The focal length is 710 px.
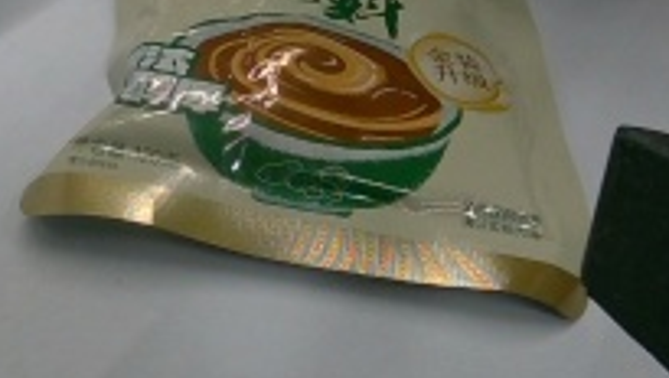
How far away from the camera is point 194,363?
0.457 ft

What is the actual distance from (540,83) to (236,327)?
0.11 metres

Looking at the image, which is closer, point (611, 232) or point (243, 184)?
point (611, 232)

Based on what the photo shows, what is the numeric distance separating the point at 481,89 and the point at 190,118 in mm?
76

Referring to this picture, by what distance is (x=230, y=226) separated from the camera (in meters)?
0.15

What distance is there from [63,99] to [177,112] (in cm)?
4.3

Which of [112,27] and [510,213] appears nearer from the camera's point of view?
[510,213]

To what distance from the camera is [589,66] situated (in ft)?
0.71

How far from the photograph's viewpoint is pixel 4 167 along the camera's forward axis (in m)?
0.16

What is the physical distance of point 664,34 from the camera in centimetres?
23.2

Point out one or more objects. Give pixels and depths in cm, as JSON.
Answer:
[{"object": "packet", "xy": [318, 79], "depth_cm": 16.9}]

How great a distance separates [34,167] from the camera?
0.16 metres

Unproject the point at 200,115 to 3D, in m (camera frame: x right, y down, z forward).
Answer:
(-0.030, -0.016, 0.156)

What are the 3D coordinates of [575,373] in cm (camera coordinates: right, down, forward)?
(4.6, 3.6, 15.3)

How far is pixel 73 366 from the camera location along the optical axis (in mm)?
134

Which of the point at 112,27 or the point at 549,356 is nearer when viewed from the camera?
the point at 549,356

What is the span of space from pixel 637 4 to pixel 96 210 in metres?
0.18

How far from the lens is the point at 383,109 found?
0.560ft
